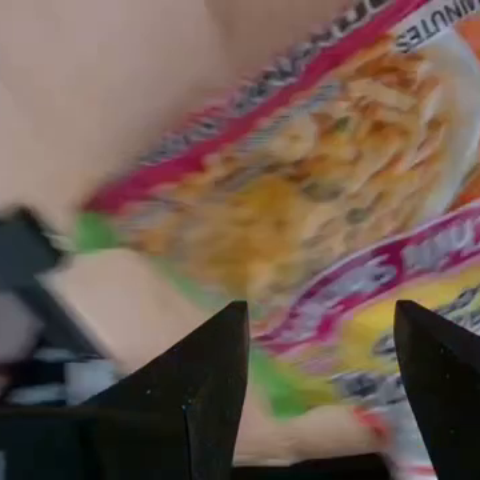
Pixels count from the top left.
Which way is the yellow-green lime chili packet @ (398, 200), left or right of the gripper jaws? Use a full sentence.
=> With respect to the fingers, the yellow-green lime chili packet @ (398, 200) is located on the right.
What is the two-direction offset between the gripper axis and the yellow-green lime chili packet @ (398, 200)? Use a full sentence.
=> To center the yellow-green lime chili packet @ (398, 200) on the tool axis, the gripper moves 18 millimeters to the right and 27 millimeters up.
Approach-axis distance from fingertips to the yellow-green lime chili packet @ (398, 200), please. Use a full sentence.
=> In the pointing direction, the distance still to close between the jaws and the yellow-green lime chili packet @ (398, 200) is 12 millimeters.
